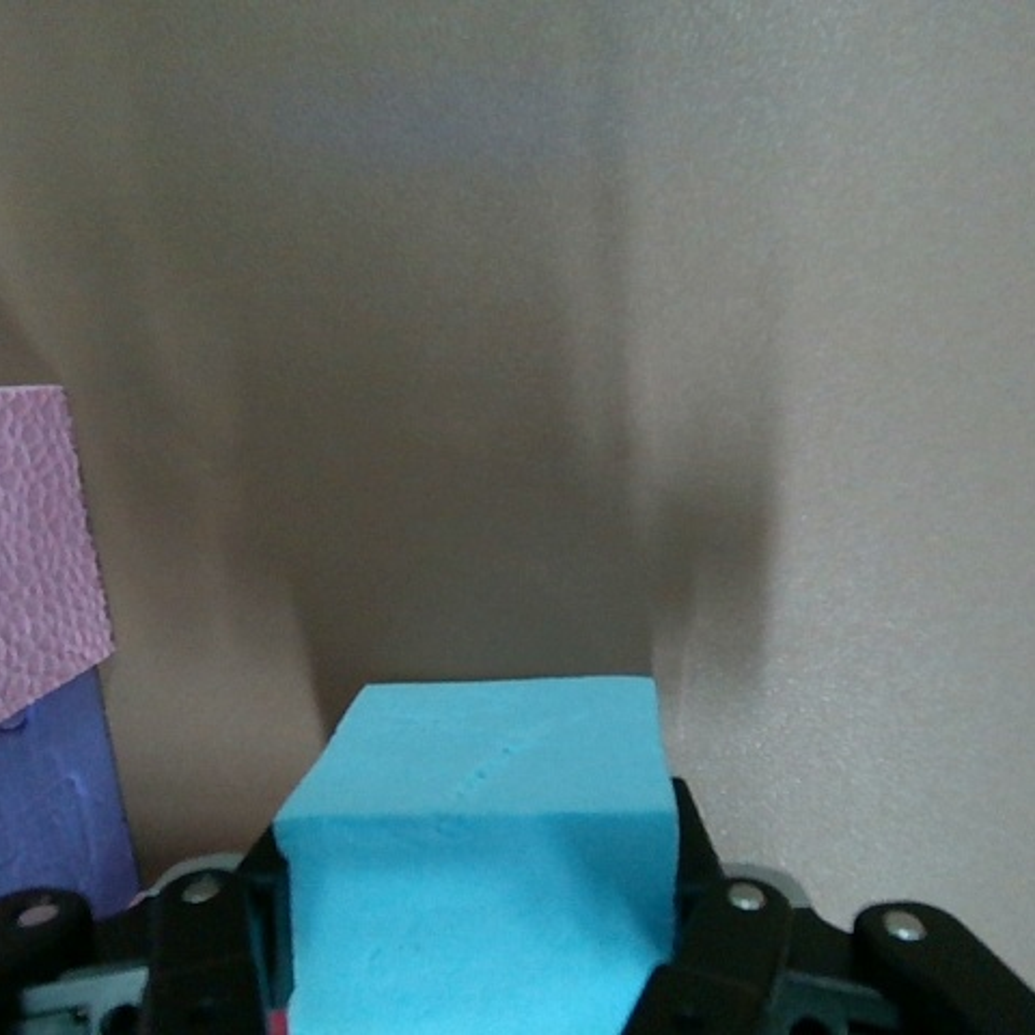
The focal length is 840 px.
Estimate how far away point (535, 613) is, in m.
0.171
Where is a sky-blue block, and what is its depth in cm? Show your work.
Location: (479, 835)
Opposite edges: (285, 856), (675, 856)
Size in the image = 675 - 285 = 390 px
Physical size: about 5.8 cm
Depth = focal length * physical size / size in the image = 840 * 5.8 / 390 = 12.5 cm
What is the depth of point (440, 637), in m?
0.174
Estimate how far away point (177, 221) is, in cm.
16.0
